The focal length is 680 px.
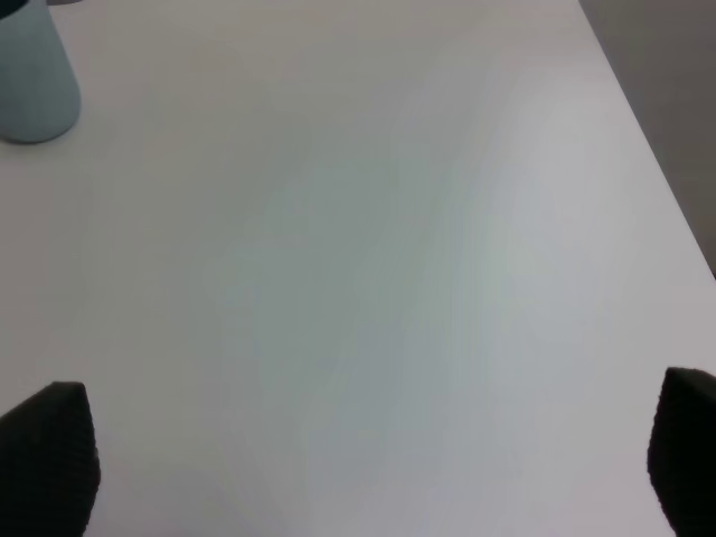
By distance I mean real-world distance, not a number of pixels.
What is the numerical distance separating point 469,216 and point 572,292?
87 millimetres

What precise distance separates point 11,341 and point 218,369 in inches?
4.65

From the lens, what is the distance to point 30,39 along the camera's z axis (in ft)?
1.424

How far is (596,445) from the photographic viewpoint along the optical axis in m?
0.377

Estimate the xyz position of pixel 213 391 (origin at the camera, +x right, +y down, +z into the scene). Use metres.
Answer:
(-0.082, 0.068, 0.380)

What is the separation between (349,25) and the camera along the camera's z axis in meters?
0.613

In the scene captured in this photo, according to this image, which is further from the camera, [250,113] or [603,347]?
[250,113]

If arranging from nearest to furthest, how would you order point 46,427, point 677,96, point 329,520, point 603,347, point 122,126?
1. point 46,427
2. point 329,520
3. point 603,347
4. point 122,126
5. point 677,96

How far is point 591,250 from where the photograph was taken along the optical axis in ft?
1.528

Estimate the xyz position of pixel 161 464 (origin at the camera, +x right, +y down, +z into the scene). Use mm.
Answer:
(-102, 100, 353)

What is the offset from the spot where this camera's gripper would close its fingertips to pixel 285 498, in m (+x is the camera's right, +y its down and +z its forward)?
(-0.040, 0.086, 0.226)

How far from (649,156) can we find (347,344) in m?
0.295

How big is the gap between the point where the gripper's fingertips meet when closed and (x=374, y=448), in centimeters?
25.5

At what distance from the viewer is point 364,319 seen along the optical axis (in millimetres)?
417

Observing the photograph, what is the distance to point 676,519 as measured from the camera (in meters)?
0.116

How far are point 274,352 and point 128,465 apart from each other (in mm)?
98

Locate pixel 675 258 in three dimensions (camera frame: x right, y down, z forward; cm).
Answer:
(21.3, -0.7, 46.6)

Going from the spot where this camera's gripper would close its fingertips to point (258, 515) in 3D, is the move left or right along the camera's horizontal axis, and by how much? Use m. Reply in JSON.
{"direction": "left", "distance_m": 0.053}

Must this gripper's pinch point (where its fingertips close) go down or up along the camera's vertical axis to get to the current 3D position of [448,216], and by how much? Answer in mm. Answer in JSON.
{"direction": "up", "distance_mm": 67}

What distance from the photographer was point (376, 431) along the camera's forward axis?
0.372 meters

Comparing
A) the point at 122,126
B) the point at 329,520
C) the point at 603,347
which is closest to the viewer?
the point at 329,520

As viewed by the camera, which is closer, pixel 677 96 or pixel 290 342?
pixel 290 342

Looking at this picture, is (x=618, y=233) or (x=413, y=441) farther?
(x=618, y=233)

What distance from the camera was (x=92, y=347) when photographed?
15.44 inches

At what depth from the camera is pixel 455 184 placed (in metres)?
0.496

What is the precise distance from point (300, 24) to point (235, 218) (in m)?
0.238

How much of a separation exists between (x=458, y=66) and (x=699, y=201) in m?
0.648
